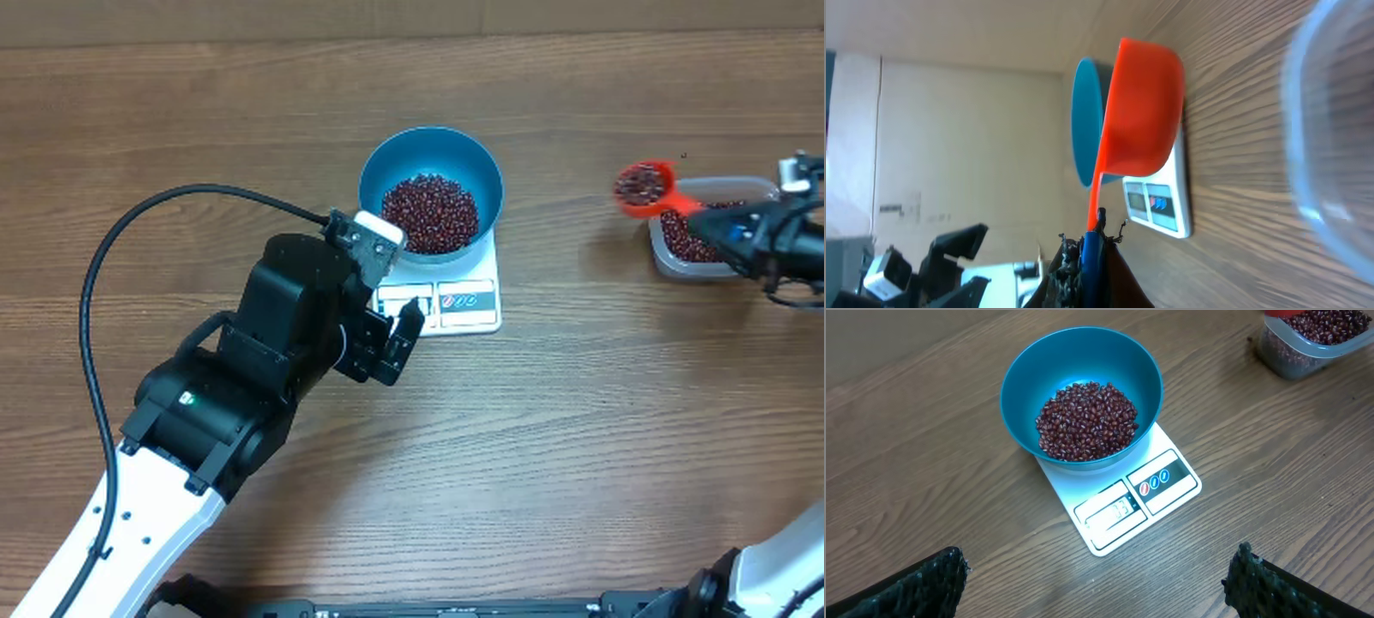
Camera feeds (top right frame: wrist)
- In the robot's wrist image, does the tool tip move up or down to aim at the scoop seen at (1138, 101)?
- Up.
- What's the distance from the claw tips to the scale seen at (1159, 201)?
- 0.262 m.
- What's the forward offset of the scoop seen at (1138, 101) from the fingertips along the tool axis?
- 0.033 m.
